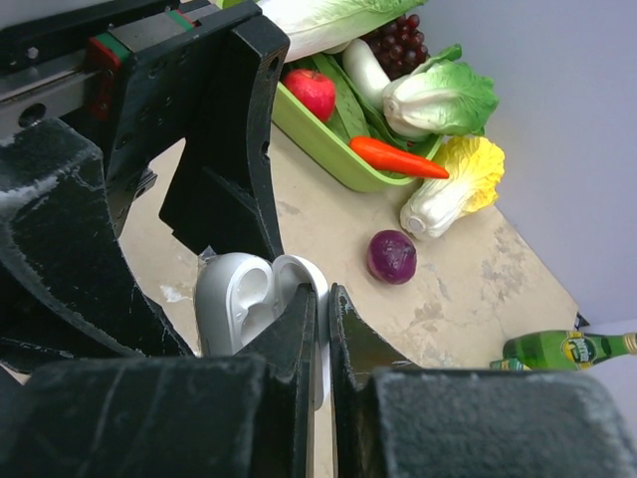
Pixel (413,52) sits 57.2 cm from the camera.
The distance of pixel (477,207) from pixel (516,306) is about 20.1 cm.
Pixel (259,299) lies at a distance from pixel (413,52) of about 54.9 cm.
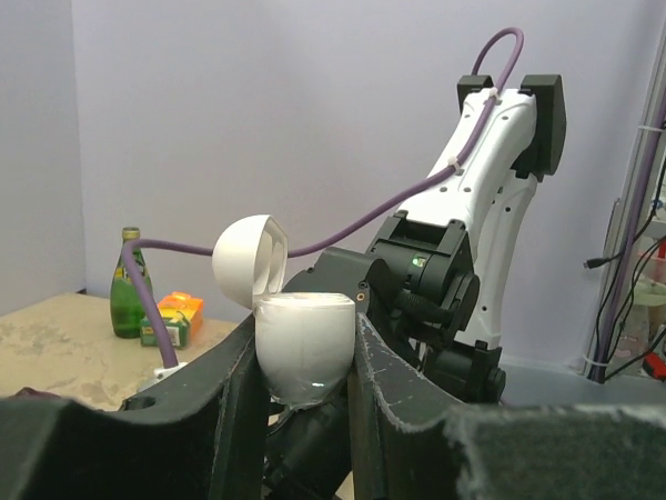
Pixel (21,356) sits 64.5 cm from the camera.
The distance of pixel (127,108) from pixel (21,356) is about 49.2 cm.
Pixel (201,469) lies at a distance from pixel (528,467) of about 4.6 cm.
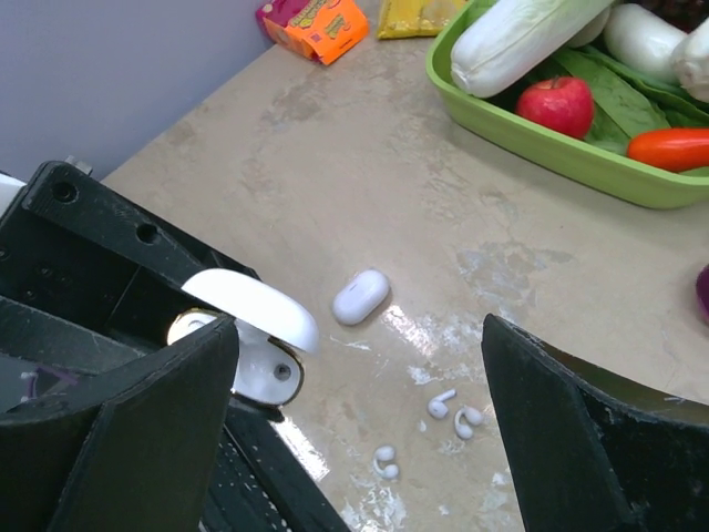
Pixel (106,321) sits 18.8 cm from the camera.
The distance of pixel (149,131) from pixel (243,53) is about 20.1 cm.
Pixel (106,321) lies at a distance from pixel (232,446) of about 28.6 cm.
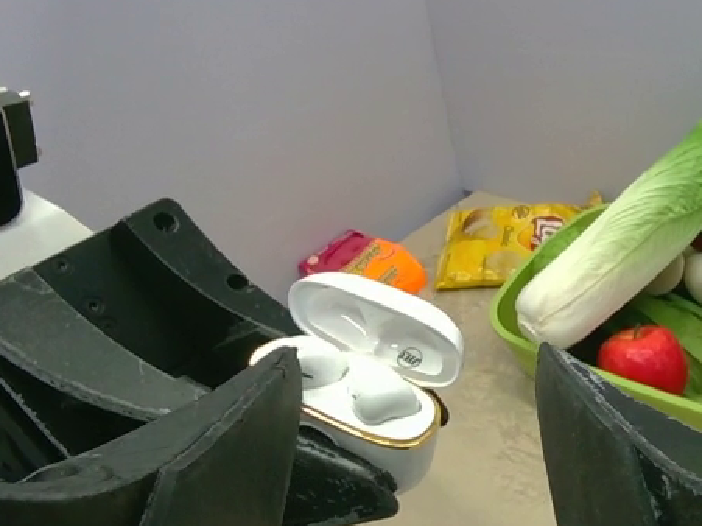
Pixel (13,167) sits 19.7 cm from the camera.
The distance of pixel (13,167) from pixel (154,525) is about 16.0 cm.
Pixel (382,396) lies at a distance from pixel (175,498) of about 7.8 cm.
